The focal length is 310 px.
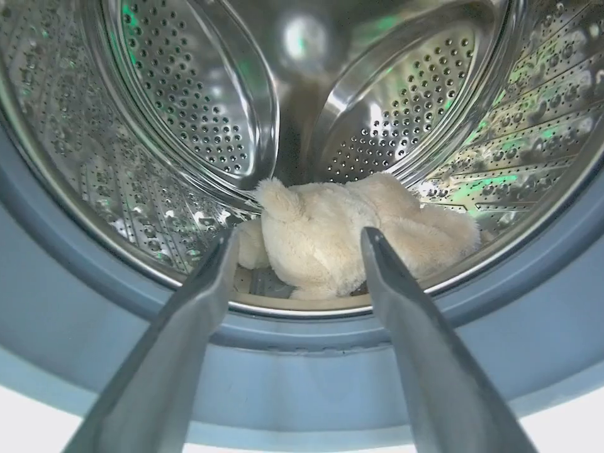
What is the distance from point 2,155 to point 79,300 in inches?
3.05

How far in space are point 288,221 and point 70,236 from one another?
6.83 inches

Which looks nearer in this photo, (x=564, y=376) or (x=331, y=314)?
(x=564, y=376)

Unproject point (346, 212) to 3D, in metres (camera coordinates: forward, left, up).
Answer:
(0.310, -0.044, 0.014)

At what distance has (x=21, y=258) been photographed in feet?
0.445

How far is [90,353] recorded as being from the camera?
147 millimetres

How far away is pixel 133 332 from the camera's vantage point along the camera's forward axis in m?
0.173

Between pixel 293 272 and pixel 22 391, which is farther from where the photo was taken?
pixel 293 272

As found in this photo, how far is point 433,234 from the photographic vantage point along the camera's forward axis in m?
0.304

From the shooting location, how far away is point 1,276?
0.124 metres

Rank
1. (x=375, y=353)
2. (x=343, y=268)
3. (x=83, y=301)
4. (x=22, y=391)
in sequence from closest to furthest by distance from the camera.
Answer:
(x=22, y=391), (x=83, y=301), (x=375, y=353), (x=343, y=268)

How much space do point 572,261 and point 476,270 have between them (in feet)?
0.196

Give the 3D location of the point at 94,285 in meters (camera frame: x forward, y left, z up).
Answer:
(0.170, 0.115, -0.033)

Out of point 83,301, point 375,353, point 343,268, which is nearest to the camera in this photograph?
point 83,301

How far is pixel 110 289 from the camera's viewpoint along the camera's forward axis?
0.586 feet

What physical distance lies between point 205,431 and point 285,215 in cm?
18.2

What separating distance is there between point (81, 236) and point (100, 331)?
5.5cm

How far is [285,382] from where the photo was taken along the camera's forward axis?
19.5cm

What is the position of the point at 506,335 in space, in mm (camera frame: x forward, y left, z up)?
(174, -116, -63)

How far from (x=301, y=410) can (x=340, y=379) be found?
0.032 m

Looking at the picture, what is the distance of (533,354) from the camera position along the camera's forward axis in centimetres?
15.8

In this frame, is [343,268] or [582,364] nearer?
[582,364]

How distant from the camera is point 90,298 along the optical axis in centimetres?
16.3
